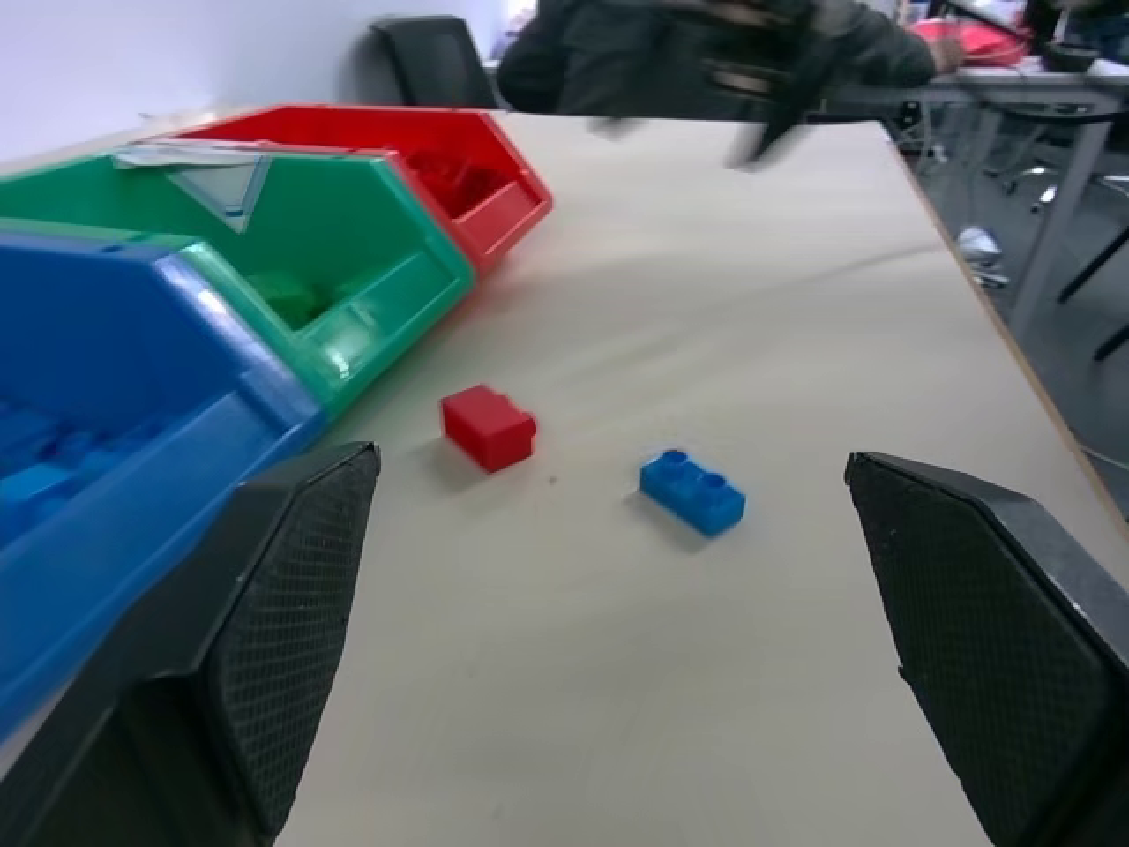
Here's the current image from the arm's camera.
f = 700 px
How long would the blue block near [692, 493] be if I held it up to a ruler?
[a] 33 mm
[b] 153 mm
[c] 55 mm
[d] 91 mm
a
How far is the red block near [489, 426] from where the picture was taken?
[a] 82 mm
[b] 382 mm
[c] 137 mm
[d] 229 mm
d
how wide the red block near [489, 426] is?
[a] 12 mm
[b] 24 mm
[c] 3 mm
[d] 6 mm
b
